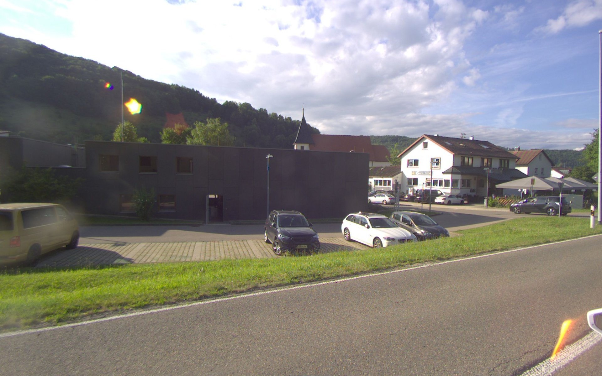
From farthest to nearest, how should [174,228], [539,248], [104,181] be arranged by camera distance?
[104,181]
[174,228]
[539,248]

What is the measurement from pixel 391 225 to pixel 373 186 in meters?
43.7

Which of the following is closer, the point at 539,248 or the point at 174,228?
the point at 539,248

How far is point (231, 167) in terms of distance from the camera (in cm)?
2450

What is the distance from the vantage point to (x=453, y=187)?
1754 inches

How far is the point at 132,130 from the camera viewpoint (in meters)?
48.9

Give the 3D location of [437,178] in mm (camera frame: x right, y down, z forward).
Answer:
(20790, -1773, 47842)

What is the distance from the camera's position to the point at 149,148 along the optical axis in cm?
2271

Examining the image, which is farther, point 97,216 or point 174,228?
point 97,216

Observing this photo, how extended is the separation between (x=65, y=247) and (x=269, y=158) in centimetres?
1531

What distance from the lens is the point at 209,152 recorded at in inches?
942

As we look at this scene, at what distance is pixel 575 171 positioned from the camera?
52.2m

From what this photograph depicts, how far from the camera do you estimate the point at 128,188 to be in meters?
22.5

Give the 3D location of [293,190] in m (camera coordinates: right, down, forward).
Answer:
(-0.88, 0.02, 26.15)

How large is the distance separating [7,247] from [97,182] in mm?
13928

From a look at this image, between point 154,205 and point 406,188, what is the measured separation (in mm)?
41700

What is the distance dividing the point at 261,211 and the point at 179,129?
1960 inches

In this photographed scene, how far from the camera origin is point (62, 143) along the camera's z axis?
26139 millimetres

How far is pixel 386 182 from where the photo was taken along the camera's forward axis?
180 ft

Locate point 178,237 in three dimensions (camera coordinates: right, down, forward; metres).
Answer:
(-6.17, 2.26, 15.31)

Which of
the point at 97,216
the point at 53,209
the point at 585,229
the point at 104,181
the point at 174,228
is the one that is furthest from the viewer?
the point at 104,181

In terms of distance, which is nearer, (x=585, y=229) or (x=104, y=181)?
(x=585, y=229)

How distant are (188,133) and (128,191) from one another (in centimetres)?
4129
